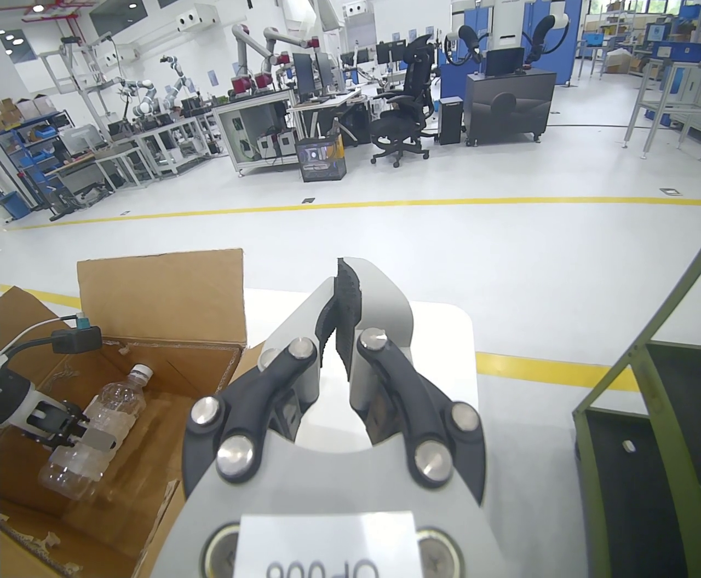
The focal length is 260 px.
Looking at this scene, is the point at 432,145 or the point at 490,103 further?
the point at 432,145

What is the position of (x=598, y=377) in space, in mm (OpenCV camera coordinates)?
(948, 350, 903)

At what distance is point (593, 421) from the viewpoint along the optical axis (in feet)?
2.320

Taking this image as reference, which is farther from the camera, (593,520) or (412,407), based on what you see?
(593,520)

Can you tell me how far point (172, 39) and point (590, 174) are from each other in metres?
7.288

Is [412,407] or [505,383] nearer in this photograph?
[412,407]

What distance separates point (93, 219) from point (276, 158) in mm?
2713

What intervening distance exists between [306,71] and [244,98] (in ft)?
3.147

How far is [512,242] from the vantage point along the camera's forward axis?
5.208 feet

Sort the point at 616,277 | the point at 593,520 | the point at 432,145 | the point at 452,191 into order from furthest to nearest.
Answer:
the point at 432,145 > the point at 452,191 > the point at 616,277 > the point at 593,520

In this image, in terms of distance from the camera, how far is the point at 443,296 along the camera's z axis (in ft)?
4.495

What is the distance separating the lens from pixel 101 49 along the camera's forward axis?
4.465 m

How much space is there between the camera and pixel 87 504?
34.3cm

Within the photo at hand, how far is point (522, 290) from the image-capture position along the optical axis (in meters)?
1.298

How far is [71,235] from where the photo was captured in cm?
318.0

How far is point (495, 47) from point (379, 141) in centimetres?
154.3

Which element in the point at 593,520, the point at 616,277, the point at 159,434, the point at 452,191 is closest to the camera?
the point at 159,434

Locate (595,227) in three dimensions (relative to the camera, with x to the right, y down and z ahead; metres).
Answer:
(1.589, -0.347, 1.543)

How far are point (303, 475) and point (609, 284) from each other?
1770 millimetres

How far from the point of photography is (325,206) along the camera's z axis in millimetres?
2421

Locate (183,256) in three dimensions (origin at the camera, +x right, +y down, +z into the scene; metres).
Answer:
(-0.201, -0.033, 0.330)

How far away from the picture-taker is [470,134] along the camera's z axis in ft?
9.466

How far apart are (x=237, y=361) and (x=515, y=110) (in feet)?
11.562
